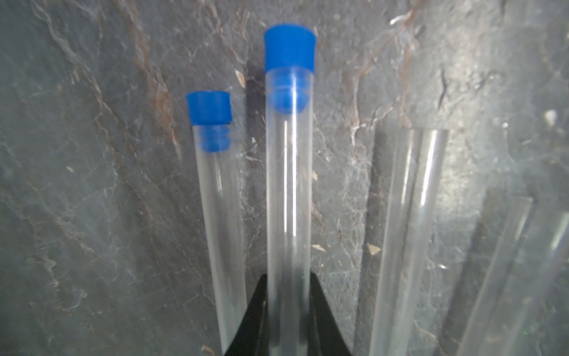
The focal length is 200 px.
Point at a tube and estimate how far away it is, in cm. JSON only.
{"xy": [419, 152], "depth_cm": 7.7}
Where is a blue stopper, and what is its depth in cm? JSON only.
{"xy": [212, 134], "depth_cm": 7.9}
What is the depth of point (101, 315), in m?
0.122
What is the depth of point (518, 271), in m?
0.080
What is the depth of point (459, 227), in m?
0.080
